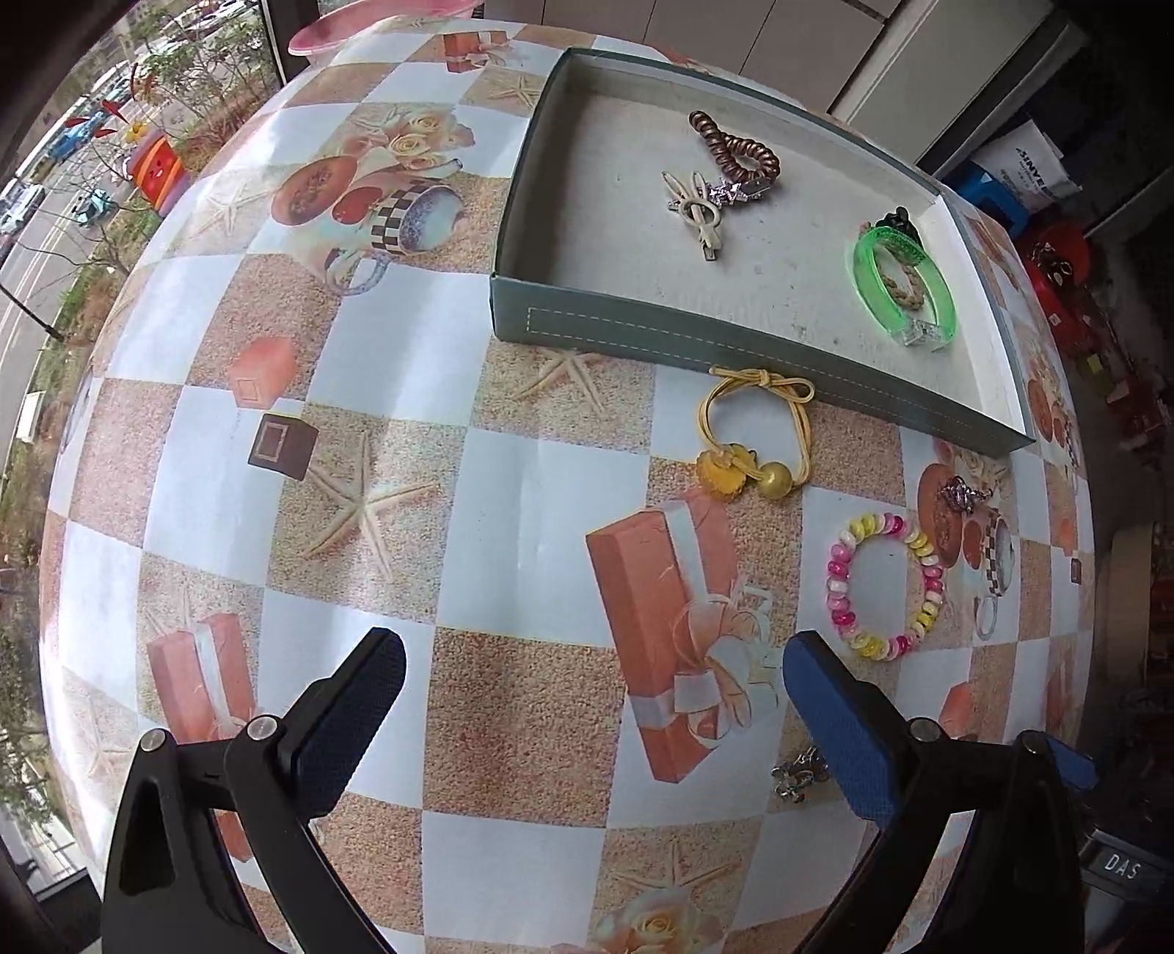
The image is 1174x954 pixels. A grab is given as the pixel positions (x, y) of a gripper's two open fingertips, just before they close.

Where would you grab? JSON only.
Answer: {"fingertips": [[847, 234], [944, 359]]}

